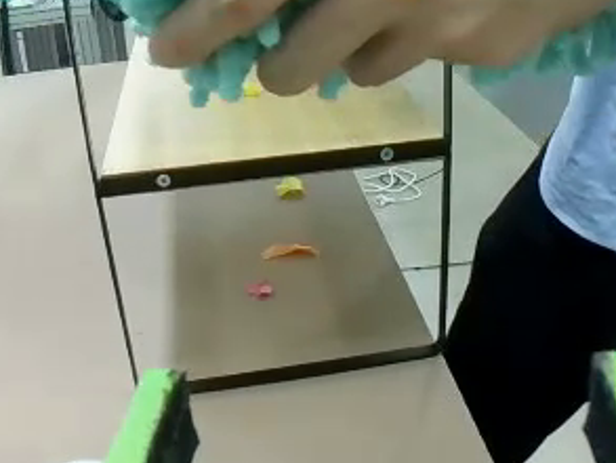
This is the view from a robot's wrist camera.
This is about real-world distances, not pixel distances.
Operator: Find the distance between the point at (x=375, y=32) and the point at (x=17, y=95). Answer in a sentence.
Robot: Between the point at (x=375, y=32) and the point at (x=17, y=95), the distance is 109.5 centimeters.
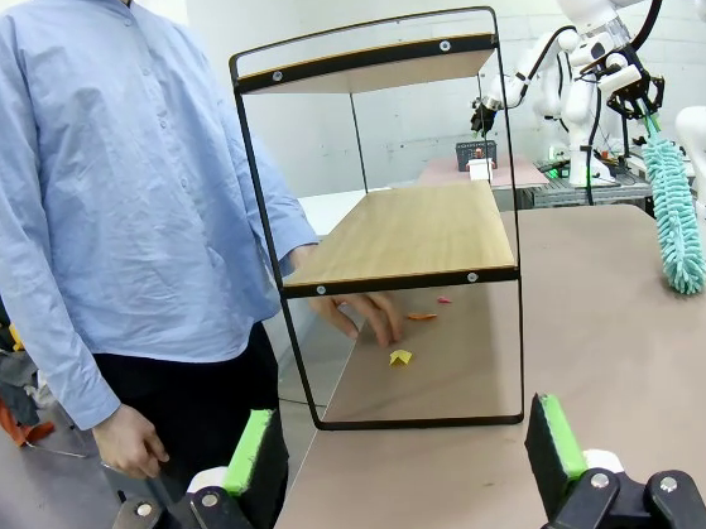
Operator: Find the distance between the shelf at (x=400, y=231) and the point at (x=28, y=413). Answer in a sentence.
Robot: Between the shelf at (x=400, y=231) and the point at (x=28, y=413), the distance is 196.1 centimeters.
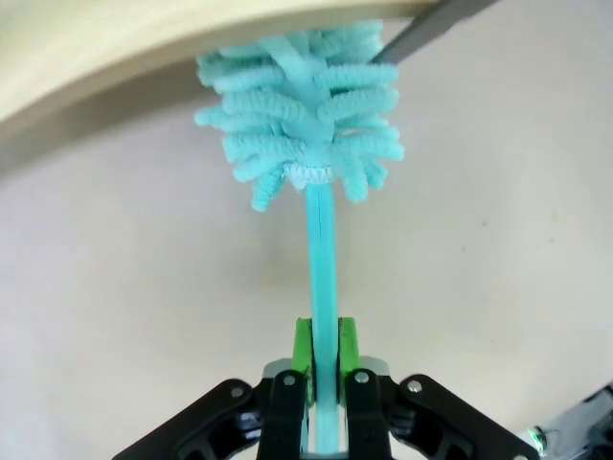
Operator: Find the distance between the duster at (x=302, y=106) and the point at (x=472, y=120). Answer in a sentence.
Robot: Between the duster at (x=302, y=106) and the point at (x=472, y=120), the distance is 15.4 centimeters.
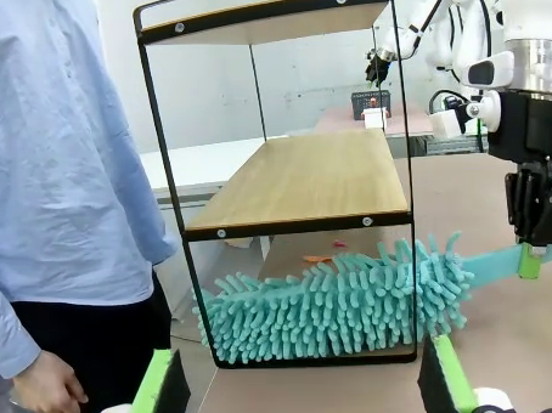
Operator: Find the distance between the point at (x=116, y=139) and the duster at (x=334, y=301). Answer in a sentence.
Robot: Between the point at (x=116, y=139) and the duster at (x=334, y=301), the distance is 47.8 centimeters.
